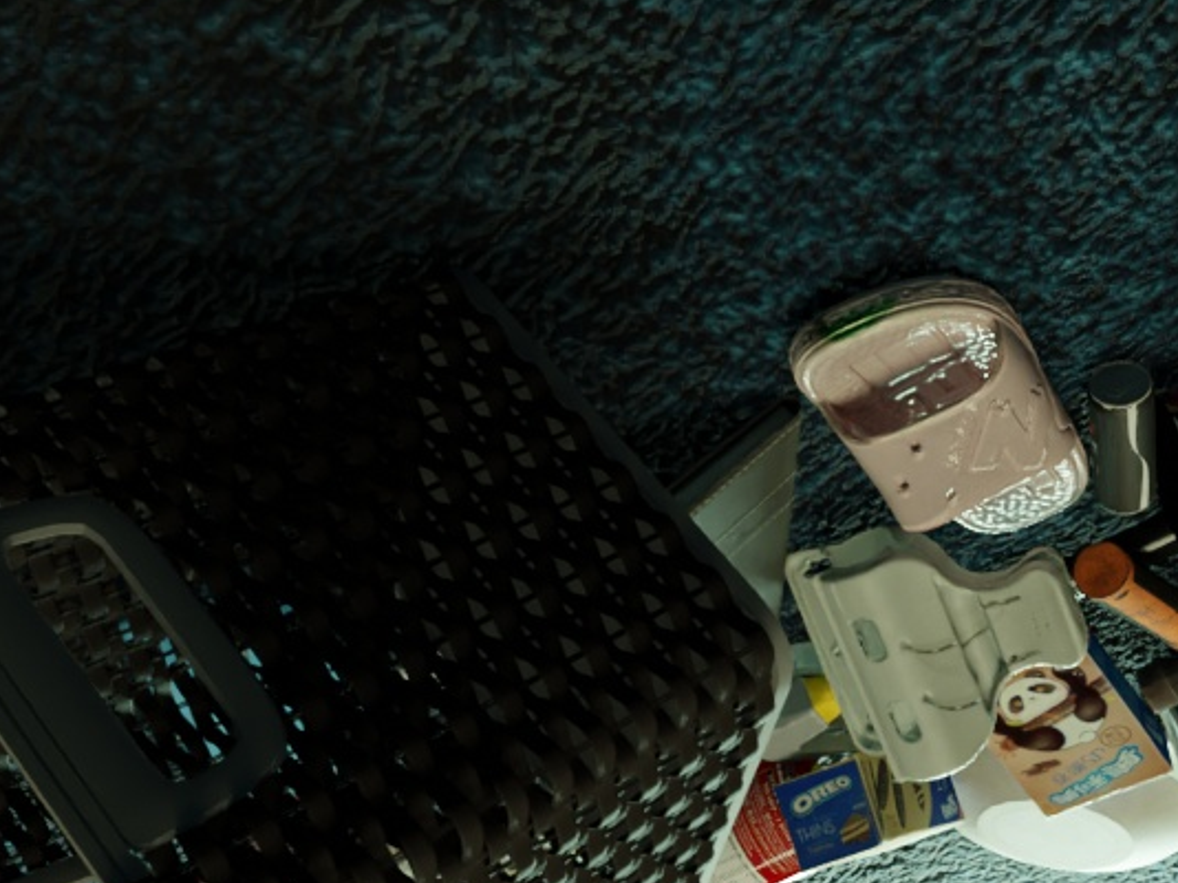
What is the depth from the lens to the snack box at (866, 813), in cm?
123.6
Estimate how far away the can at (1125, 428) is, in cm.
98.5
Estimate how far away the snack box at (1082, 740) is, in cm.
121.6
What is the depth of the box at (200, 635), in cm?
96.1
